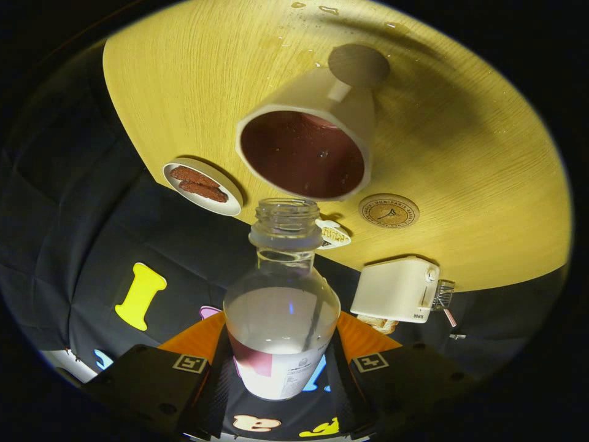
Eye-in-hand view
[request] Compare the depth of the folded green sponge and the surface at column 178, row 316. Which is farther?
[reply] I don't see a folded green sponge.
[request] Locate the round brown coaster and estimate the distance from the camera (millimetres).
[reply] column 389, row 210, 303 mm
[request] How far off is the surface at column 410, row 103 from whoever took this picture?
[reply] Approx. 133 mm
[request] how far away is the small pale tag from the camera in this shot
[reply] Approx. 411 mm
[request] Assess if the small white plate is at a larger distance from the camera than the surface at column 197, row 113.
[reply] Yes
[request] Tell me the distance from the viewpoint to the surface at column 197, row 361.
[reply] Approx. 60 mm
